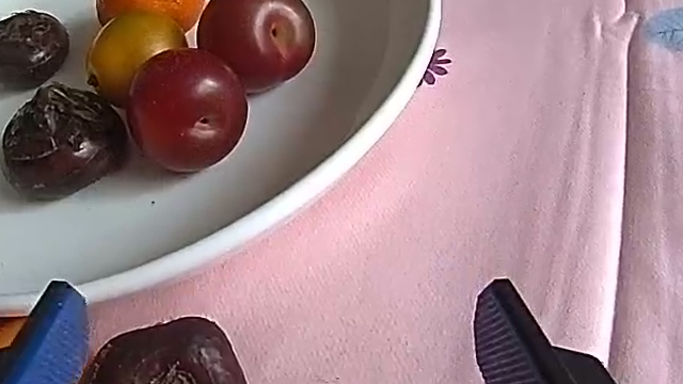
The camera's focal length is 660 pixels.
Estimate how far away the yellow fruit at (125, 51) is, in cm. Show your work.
Real size ~ 3.5 cm
Endpoints: (92, 79), (168, 17)
Size in the image = sqrt((168 - 92)**2 + (79 - 17)**2) = 98 px
Depth = focal length * real size / size in the image = 660 * 3.5 / 98 = 23.6 cm
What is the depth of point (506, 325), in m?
0.10
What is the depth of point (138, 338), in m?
0.16
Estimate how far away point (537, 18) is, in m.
0.25
